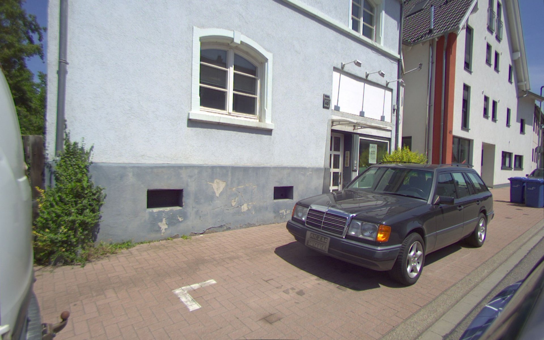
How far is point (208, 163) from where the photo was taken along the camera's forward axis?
5.27 meters

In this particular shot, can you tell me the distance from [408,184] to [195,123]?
4.88 meters

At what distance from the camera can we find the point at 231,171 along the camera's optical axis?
217 inches

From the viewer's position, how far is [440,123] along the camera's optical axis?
13.1 m

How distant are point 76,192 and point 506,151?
2460 centimetres

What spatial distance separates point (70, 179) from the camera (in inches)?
150

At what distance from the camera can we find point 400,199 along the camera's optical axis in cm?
384

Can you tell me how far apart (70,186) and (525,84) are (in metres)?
27.9

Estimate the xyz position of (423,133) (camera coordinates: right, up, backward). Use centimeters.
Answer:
(759, 160, -1381)

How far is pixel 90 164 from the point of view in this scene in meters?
4.07

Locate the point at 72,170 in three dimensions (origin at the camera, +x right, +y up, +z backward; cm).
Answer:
(-270, -5, -387)

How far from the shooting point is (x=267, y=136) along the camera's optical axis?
6.13 m

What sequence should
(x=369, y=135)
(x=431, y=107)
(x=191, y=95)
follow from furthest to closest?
(x=431, y=107) > (x=369, y=135) > (x=191, y=95)

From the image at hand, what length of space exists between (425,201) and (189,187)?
375 cm

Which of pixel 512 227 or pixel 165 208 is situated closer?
pixel 165 208

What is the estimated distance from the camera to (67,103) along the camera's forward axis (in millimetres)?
3940

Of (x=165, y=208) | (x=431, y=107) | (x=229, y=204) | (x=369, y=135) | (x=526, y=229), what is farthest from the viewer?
(x=431, y=107)

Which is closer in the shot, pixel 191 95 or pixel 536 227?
pixel 191 95

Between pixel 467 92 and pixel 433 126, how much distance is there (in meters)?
3.01

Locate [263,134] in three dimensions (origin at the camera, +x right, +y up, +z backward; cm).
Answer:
(-11, 67, -605)

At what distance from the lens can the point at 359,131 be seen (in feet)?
27.1

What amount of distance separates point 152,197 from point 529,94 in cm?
3026

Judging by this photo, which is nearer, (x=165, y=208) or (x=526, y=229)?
(x=165, y=208)
